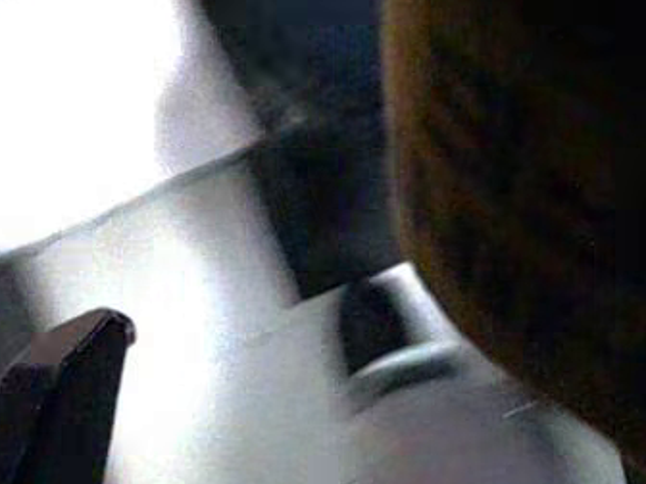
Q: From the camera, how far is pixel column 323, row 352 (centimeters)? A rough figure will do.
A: Roughly 66 centimeters.
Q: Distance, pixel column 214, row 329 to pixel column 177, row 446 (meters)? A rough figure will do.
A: Best guess: 0.11 meters.
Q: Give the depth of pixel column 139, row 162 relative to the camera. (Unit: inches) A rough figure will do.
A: That's 26 inches.
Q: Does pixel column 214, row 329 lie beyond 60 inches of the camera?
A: no
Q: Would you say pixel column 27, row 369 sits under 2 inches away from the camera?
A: no
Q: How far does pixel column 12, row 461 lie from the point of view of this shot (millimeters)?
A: Roughly 76 millimeters from the viewpoint.
